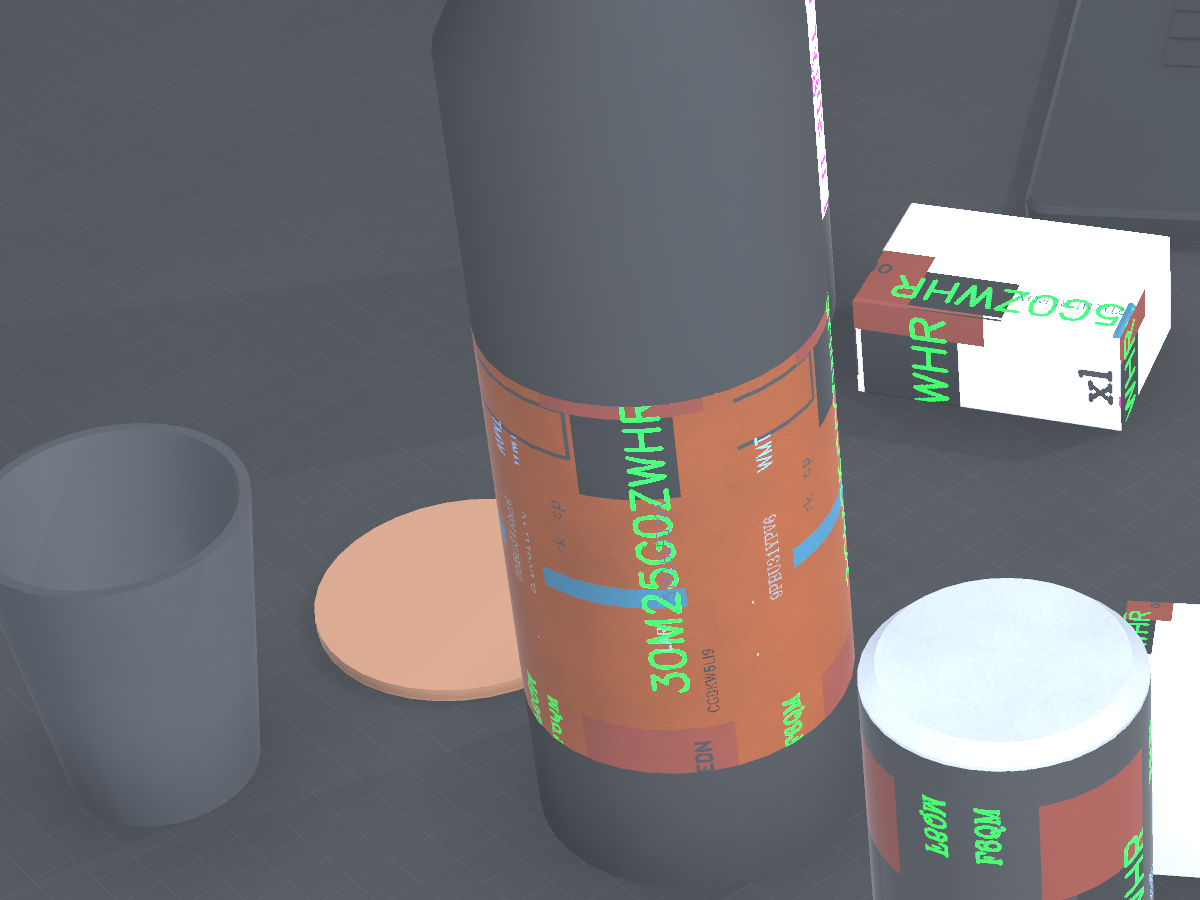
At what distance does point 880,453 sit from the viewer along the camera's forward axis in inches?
42.11

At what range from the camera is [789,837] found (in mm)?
922

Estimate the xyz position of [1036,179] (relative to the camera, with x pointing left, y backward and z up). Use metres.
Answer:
(-0.144, -1.163, 0.089)

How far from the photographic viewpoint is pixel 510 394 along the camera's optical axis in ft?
2.79

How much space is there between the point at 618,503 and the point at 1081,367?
252mm

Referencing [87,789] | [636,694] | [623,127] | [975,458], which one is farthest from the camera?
[975,458]

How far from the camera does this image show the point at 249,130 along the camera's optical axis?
126.4 centimetres

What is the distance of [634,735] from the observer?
89.5 centimetres

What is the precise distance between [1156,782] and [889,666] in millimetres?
127

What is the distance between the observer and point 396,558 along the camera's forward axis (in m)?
1.04

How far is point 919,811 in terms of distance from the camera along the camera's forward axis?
2.593ft

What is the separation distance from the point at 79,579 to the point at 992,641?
0.959 feet

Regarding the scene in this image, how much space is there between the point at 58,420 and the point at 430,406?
0.395 feet

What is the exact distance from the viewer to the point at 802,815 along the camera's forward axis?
0.92 m

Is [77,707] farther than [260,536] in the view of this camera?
No

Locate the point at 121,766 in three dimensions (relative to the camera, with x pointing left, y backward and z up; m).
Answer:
(0.128, -0.948, -0.085)

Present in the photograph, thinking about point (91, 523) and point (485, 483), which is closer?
point (91, 523)
